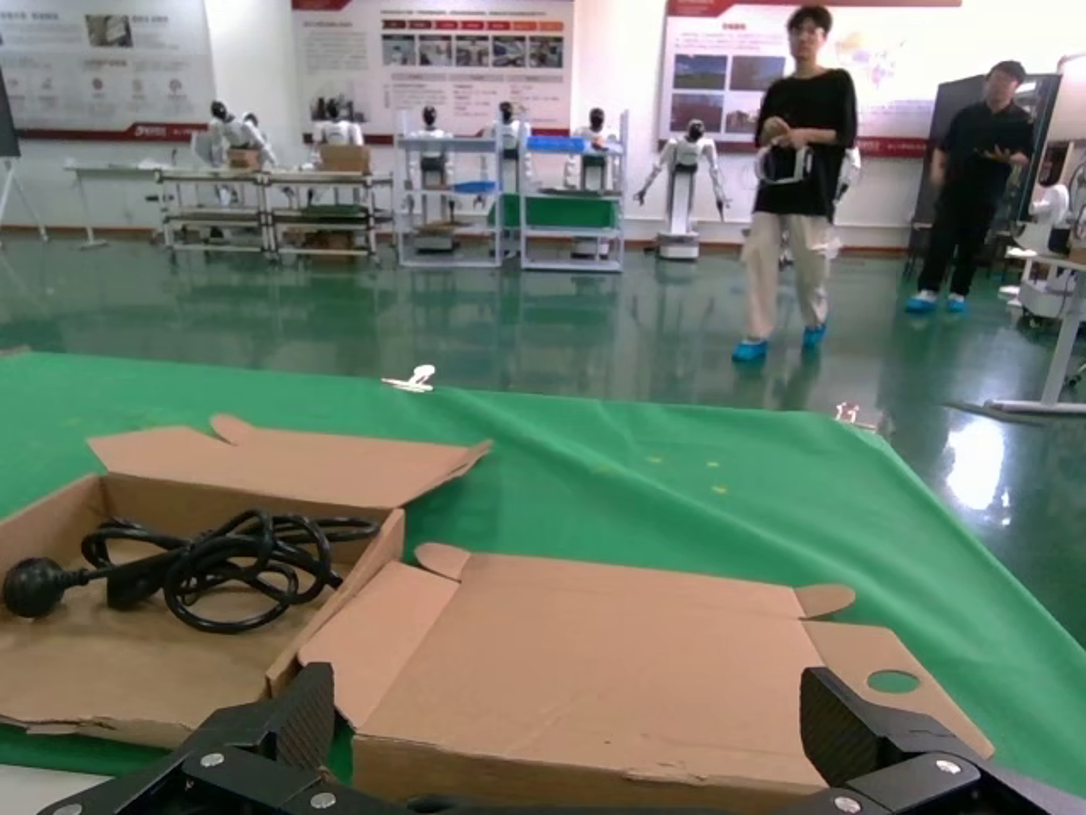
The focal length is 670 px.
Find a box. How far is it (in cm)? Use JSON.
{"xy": [138, 678], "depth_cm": 37.8}
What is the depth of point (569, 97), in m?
5.624
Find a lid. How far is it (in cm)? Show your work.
Position in the image: (352, 471)
Edge pixels: (89, 441), (453, 477)
Size in pixels = √((453 - 89)² + (477 - 441)²) = 366 px
Real size ≈ 30.4 cm
Depth = focal length · real size / size in pixels = 670 · 30.4 / 366 = 55.7 cm
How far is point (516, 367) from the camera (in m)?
3.065
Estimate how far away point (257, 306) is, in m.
3.932
